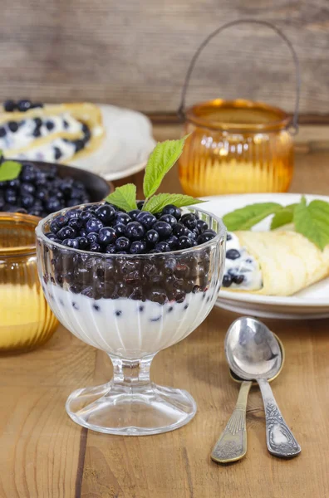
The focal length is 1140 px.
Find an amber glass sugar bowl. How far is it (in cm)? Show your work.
Pixel: (237, 139)
Endpoints: (223, 192), (268, 23)
Span in pixels = √((268 − 223)² + (192 − 23)²) = 175 px
Physical span ≈ 13.8 cm
Distance = focal length × physical span ÷ span in pixels = 1140 × 13.8 ÷ 175 = 89.9 cm
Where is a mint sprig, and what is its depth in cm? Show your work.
Pixel: (154, 182)
Endpoints: (128, 210), (188, 135)
Span in pixels = √((188 − 128)² + (210 − 135)²) = 96 px
Physical span ≈ 4.9 cm
Distance = focal length × physical span ÷ span in pixels = 1140 × 4.9 ÷ 96 = 58.2 cm
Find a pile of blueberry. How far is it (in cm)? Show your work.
Pixel: (129, 230)
Endpoints: (49, 228), (215, 233)
Span in pixels = √((215 − 49)² + (233 − 228)²) = 166 px
Physical span ≈ 8.2 cm
Distance = focal length × physical span ÷ span in pixels = 1140 × 8.2 ÷ 166 = 56.3 cm
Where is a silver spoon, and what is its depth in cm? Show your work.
Pixel: (260, 367)
Endpoints: (242, 317), (288, 456)
Span in pixels = √((288 − 242)² + (456 − 317)²) = 146 px
Physical span ≈ 8.0 cm
Distance = focal length × physical span ÷ span in pixels = 1140 × 8.0 ÷ 146 = 62.5 cm
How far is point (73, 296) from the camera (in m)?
0.557
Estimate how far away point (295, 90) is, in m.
1.188
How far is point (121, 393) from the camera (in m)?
0.598
